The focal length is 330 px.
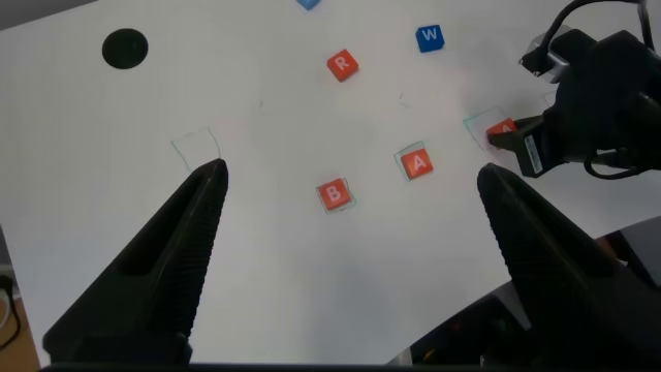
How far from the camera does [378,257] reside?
408mm

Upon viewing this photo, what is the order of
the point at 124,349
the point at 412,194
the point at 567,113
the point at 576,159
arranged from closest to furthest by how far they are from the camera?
the point at 124,349, the point at 567,113, the point at 576,159, the point at 412,194

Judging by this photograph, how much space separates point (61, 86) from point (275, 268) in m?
0.36

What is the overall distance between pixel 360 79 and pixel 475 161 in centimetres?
18.7

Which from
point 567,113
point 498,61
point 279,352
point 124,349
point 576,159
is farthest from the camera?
point 498,61

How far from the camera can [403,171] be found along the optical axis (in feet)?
1.41

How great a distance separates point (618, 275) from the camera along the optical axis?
77 mm

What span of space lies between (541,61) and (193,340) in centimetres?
45.4

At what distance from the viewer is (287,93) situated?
0.44 meters

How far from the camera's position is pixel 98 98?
0.42 m

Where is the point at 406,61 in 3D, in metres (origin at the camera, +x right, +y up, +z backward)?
(0.112, 0.169, -0.455)

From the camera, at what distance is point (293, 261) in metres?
0.40

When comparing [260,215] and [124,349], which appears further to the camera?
[260,215]

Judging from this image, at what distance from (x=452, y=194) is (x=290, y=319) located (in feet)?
0.83

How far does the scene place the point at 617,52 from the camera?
9.45 inches

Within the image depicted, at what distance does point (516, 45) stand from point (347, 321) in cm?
44.2

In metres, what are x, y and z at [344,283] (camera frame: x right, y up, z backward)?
(0.024, -0.118, -0.400)

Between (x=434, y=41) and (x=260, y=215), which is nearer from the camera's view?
(x=260, y=215)

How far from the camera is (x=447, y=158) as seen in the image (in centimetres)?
43.5

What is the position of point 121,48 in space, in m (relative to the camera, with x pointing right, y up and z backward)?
(-0.267, 0.180, -0.435)

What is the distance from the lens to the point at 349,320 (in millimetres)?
393

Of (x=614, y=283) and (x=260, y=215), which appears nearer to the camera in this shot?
(x=614, y=283)

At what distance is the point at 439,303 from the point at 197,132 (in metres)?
0.37
